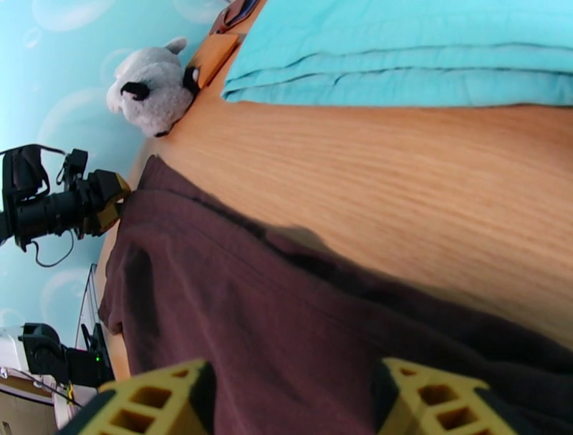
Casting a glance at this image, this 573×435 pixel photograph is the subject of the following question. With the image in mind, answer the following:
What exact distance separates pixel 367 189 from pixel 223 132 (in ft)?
0.597

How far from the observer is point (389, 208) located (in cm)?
14.0

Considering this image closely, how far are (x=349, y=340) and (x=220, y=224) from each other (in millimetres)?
130

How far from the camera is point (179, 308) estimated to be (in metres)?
0.231

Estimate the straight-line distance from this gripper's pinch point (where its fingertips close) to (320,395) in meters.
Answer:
0.043

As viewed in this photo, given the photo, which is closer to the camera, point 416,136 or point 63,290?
point 416,136

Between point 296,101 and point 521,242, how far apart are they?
0.175 metres

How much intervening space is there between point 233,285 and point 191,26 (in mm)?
657

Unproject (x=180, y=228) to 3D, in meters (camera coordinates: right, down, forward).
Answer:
(-0.102, 0.002, 0.254)

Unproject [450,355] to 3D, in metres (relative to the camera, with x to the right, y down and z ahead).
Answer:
(0.058, 0.048, 0.093)

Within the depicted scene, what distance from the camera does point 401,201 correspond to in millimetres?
137

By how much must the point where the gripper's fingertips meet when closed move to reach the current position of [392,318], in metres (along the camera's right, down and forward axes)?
(0.037, -0.011, 0.023)

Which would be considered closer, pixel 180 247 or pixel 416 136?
pixel 416 136

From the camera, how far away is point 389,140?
0.151 metres

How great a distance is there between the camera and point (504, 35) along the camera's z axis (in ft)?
0.273

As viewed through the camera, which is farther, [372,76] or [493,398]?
[372,76]

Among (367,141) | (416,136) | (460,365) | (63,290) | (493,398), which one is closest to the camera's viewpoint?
(493,398)

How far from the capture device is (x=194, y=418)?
6.6 cm

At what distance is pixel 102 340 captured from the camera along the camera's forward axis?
390 mm

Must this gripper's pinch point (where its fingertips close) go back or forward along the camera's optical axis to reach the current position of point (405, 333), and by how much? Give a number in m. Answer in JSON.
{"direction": "forward", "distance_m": 0.018}

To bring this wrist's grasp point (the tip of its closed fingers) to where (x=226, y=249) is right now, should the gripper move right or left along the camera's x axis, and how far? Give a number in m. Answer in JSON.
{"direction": "left", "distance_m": 0.048}

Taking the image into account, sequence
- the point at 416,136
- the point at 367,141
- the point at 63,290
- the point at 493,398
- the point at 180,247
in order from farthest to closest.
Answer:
the point at 63,290 → the point at 180,247 → the point at 367,141 → the point at 416,136 → the point at 493,398

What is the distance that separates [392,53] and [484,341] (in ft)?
0.479

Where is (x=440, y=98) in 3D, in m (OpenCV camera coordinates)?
(0.070, -0.061, 0.123)

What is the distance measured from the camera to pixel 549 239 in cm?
8.4

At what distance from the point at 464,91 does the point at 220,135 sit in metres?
0.231

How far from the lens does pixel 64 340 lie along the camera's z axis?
1.904 ft
